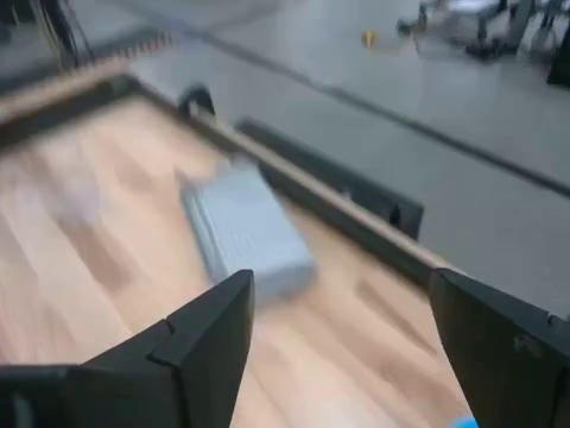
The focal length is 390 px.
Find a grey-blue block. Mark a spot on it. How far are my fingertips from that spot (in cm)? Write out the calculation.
Where the fingertips would meet: pixel (342, 282), depth ≈ 10.9 cm
Grey-blue block: pixel (246, 232), depth ≈ 42.3 cm
Forward = object depth − fingertip depth = 42.3 − 10.9 = 31.4 cm
Right of the fingertips ≈ -7.5 cm
Down from the fingertips ≈ -0.1 cm
Total distance = √(forward² + right² + down²) = √(31.4² + (-7.5)² + (-0.1)²) = 32.3 cm
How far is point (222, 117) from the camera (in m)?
2.266
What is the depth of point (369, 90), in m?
2.379
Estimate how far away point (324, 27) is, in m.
3.094
